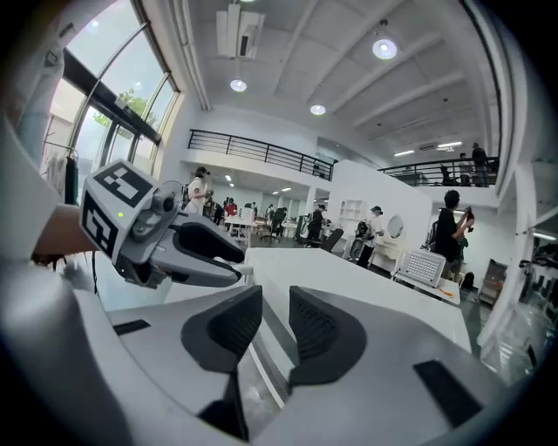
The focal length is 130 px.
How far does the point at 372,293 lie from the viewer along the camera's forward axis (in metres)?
0.192

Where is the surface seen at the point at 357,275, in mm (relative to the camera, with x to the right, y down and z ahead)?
(182, 125, 263)

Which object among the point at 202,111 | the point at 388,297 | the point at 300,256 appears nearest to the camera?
the point at 388,297

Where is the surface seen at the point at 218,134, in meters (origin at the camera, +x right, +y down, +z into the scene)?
(-2.328, -3.367, 4.256)

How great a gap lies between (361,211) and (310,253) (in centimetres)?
416.8

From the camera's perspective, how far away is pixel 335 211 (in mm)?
4887

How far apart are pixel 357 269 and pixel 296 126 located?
253.24 inches

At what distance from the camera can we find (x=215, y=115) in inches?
162.66

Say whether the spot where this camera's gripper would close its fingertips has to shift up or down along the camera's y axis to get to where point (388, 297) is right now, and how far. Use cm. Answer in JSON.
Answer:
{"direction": "down", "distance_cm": 8.6}

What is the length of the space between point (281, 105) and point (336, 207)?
16.230ft

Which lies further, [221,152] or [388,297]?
[221,152]

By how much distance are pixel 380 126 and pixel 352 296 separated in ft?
24.988

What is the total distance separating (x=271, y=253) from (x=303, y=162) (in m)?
5.811

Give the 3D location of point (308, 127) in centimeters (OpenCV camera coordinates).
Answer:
(130.8, -418.5, 502.4)

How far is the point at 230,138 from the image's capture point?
4.397m

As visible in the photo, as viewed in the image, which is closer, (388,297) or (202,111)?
(388,297)

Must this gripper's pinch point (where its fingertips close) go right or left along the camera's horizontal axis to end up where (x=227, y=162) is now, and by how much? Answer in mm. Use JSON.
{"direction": "left", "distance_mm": 1927}

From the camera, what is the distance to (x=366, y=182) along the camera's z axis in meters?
3.742

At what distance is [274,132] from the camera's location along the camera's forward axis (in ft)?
15.886

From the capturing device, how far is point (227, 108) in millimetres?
4201

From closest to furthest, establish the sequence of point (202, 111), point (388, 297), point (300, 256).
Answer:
1. point (388, 297)
2. point (300, 256)
3. point (202, 111)

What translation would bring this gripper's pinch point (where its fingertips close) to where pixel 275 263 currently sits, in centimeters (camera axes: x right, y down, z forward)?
(0.1, 3.7, 16.7)

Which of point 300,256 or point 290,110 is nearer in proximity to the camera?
point 300,256

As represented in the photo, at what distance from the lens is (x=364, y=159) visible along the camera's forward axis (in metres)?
6.130

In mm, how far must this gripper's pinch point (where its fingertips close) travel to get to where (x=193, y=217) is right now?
155

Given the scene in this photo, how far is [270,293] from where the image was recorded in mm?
198

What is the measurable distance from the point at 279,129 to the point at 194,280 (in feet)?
20.319
